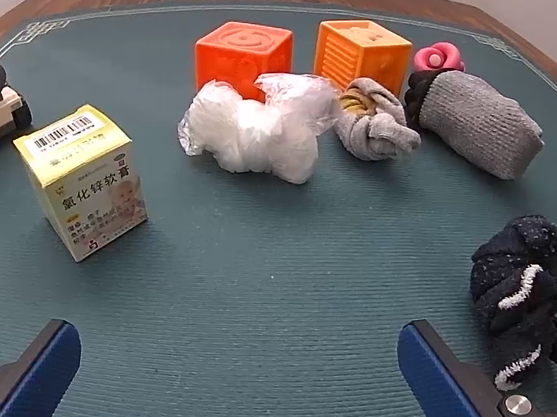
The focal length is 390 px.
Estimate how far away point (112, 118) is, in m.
0.275
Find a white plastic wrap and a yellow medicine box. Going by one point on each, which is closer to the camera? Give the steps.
White plastic wrap: at (272, 137), depth ≈ 19.8 cm
Yellow medicine box: at (79, 166), depth ≈ 15.3 cm
Comparison: 15.3 < 19.8
Closer: yellow medicine box
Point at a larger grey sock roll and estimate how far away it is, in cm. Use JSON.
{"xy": [486, 126], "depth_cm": 21.2}
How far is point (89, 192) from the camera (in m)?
0.164
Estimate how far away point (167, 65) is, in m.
0.341
